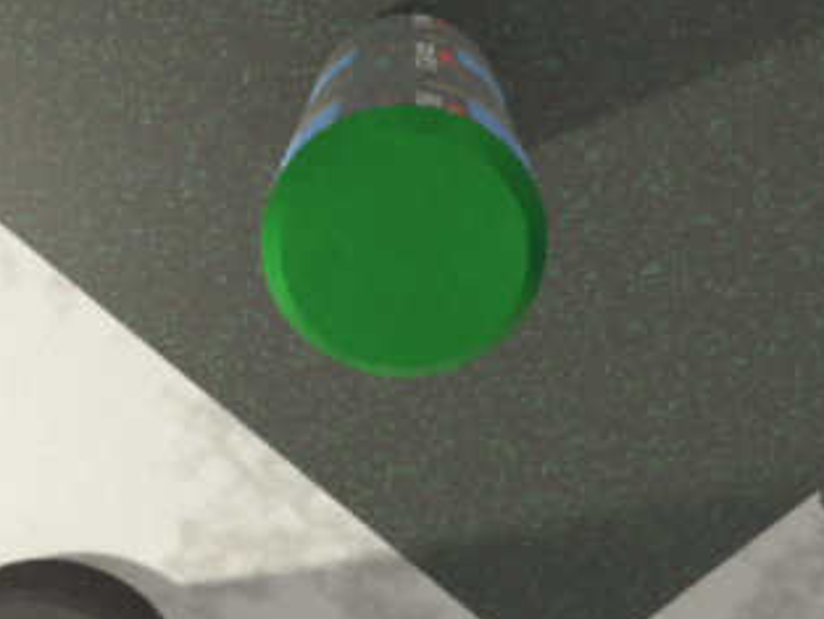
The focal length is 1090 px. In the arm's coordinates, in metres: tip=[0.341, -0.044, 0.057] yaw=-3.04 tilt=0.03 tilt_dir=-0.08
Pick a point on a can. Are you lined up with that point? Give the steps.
Can: at (404, 206)
Where the gripper would land: (401, 206)
Gap right in the image ≈ 0.000 m
Gap up in the image ≈ 0.000 m
Image right, in the arm's axes = (cos(yaw), sin(yaw)) = (cos(-3.04), sin(-3.04)) = (-0.995, -0.101)
Image up, in the arm's axes = (-sin(yaw), cos(yaw)) = (0.101, -0.995)
Move = gap right × image right + gap up × image up = 0.000 × (-0.995, -0.101) + 0.000 × (0.101, -0.995) = (0.000, 0.000) m
Target = tip + move = (0.341, -0.044) + (0.000, 0.000) = (0.341, -0.044) m
Distance to move = √(0.000² + 0.000²) = 0.000 m
Lined up (within 0.02 m)? 0.000 < 0.02, so yes
